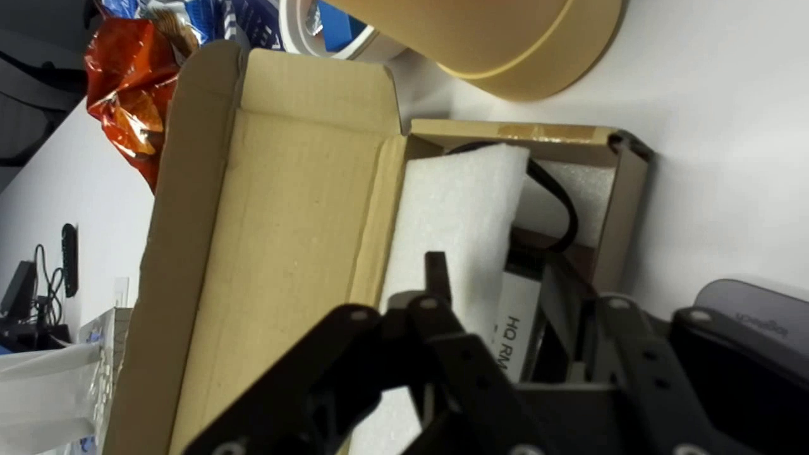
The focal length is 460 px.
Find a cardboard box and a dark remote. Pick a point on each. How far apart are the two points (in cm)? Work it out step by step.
Cardboard box: at (287, 152), depth ≈ 29.5 cm
Dark remote: at (68, 229), depth ≈ 104.5 cm
Offset across the image ≈ 69.0 cm
Depth offset = 104.5 − 29.5 = 75.0 cm
Straight-line distance = √(offset across the image² + depth offset²) = √(69.0² + 75.0²) = 101.9 cm
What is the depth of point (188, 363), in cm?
31.4
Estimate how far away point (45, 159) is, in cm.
150.2
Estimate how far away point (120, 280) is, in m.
0.780
